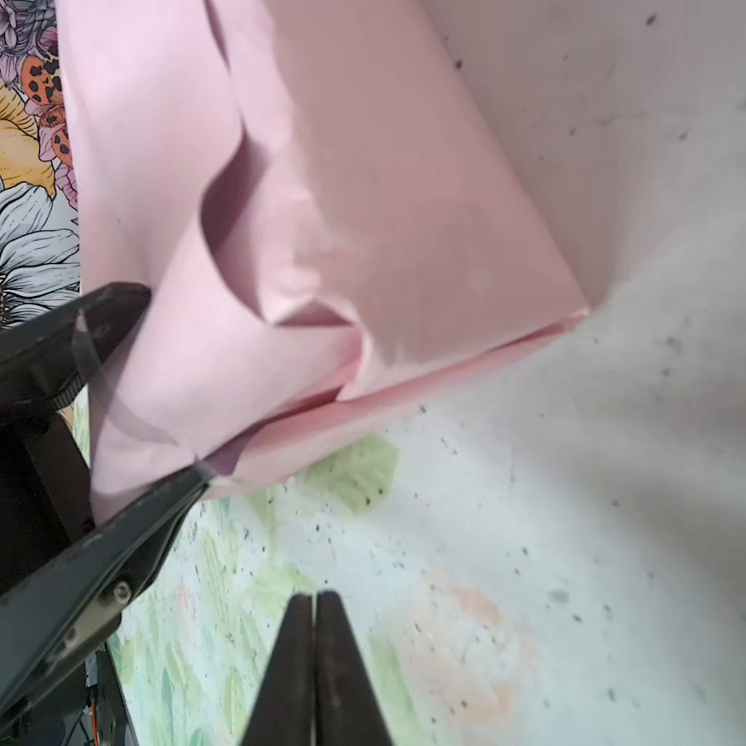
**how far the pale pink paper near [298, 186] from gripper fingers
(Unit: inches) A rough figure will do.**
3 in.

